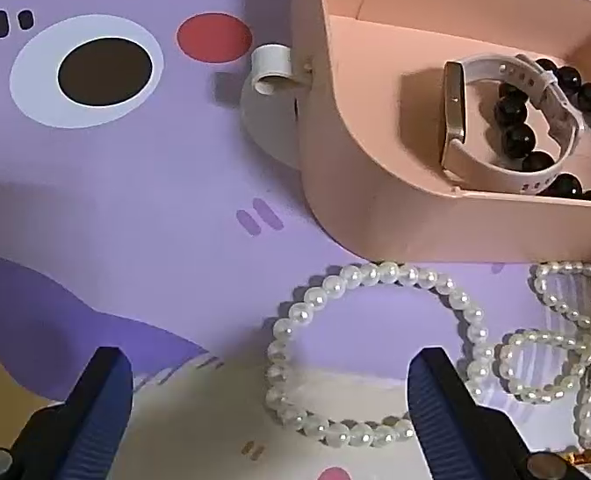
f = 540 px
Could you estimate how far the pink tray at (443, 233) is from the camera? Round it. Its depth is about 17 centimeters.
What's the depth of the pink watch at (486, 128) in this frame? Round it. Roughly 23 centimeters.
At what distance from the camera does the spot at (110, 78) appear? Round it. Close to 20 centimeters.
